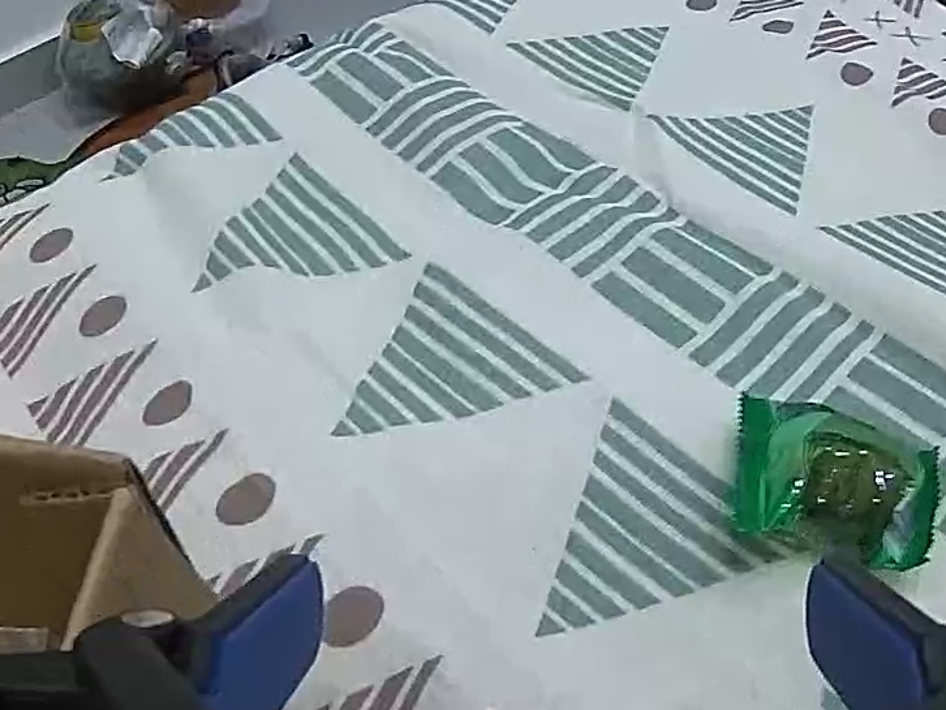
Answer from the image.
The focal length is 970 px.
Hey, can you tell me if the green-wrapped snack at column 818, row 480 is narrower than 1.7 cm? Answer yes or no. No.
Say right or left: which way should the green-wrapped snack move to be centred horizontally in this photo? Left.
